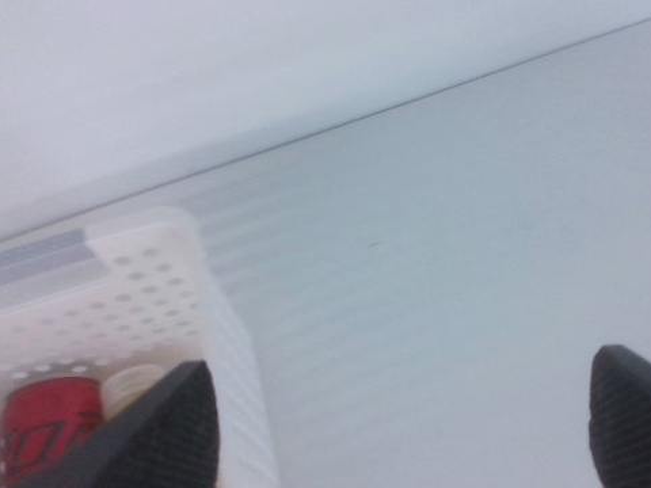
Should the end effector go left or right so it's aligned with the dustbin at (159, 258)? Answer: left
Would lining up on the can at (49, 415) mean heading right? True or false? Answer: false
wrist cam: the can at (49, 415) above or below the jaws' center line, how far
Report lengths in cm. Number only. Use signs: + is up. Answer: -15.6
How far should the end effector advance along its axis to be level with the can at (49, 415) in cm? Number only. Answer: 20.9
